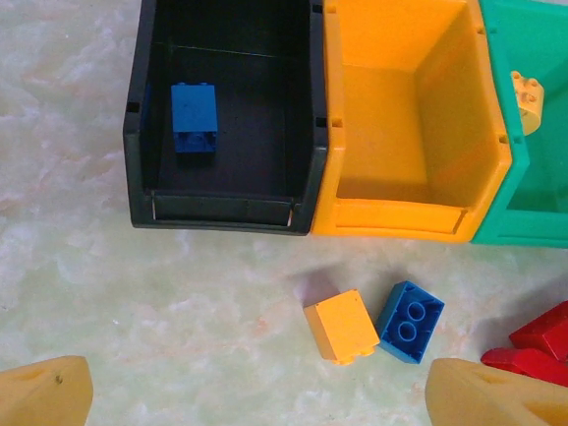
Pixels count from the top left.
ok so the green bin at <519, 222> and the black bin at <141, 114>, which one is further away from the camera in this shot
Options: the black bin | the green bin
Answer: the green bin
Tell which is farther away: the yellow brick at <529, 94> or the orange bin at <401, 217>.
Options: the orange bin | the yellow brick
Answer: the yellow brick
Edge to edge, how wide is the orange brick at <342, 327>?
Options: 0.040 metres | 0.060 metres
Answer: 0.040 metres
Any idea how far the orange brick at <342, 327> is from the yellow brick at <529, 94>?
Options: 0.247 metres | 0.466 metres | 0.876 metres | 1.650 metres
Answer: 0.247 metres
